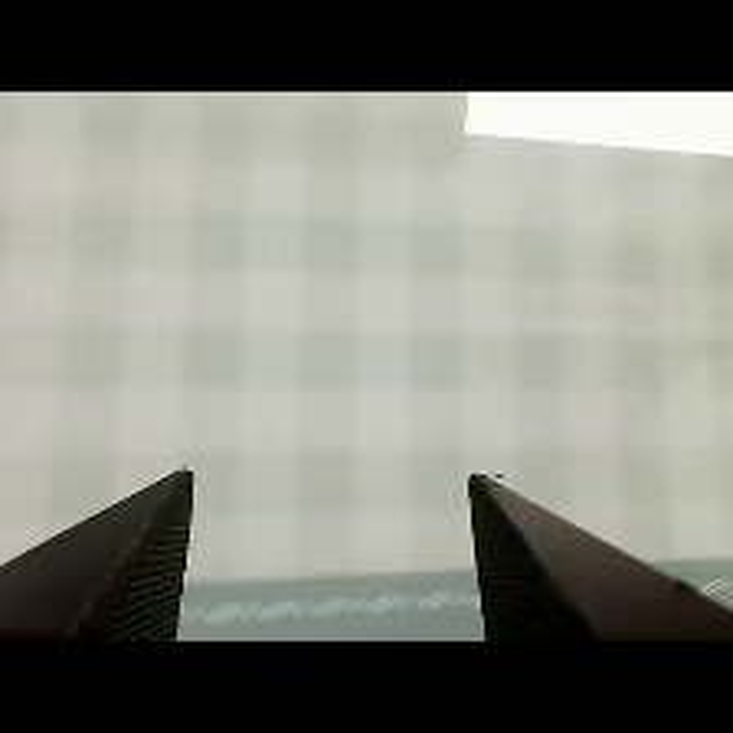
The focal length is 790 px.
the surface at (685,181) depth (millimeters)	618
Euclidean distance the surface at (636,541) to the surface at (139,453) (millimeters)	352
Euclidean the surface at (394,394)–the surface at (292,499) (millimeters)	101
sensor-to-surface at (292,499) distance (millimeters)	520
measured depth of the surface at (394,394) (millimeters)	547
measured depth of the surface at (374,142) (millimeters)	570
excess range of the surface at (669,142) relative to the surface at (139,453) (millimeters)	115
